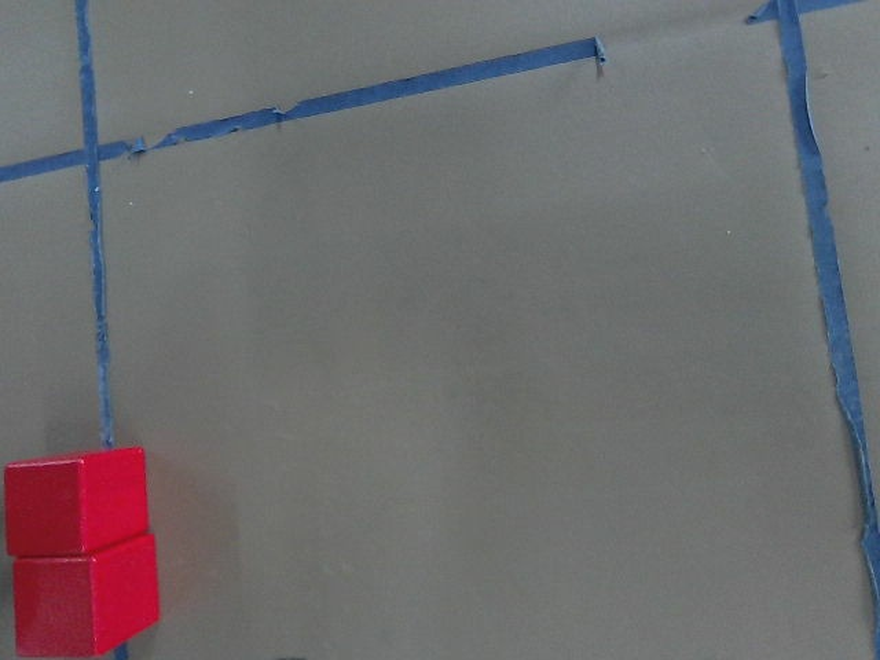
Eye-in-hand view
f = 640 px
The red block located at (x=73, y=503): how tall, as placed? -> 5.5 centimetres
